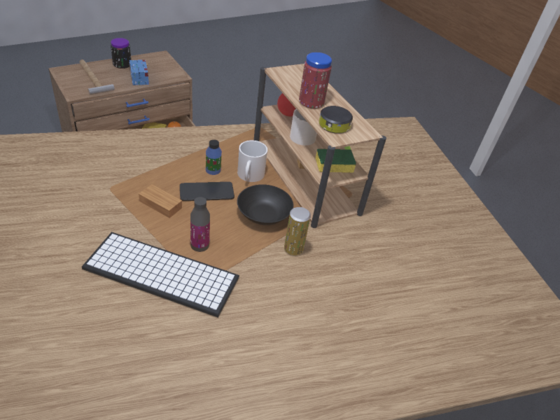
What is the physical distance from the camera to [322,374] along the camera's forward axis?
108.2 cm

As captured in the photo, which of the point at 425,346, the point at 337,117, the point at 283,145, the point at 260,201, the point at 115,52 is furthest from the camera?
the point at 115,52

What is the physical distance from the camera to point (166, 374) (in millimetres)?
1040

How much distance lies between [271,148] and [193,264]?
1.875 feet

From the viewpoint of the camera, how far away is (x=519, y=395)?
112.2cm

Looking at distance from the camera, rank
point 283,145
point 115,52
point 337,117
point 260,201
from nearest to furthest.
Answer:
point 337,117 → point 260,201 → point 283,145 → point 115,52

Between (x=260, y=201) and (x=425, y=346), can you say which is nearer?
(x=425, y=346)

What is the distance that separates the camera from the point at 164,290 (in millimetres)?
1178

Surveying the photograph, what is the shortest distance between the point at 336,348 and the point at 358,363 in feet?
0.188

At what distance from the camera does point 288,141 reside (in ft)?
4.804

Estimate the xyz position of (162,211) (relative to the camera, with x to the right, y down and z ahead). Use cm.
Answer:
(-32.3, 0.5, 137.5)

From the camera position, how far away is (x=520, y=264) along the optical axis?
1400 millimetres

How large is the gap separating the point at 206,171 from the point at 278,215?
27.9cm

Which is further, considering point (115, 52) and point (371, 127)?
point (115, 52)

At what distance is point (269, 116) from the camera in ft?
5.092

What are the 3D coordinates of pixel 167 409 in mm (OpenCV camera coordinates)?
(-222, 394, 988)

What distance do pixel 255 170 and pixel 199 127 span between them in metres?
0.336

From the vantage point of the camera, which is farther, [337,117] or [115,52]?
[115,52]

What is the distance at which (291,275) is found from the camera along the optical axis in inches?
50.25

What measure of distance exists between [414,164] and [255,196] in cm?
59.2

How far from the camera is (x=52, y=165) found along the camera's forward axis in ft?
4.860

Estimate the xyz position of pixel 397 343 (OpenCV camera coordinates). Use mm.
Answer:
(273, 310, 1162)

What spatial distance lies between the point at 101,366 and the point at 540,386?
37.90 inches
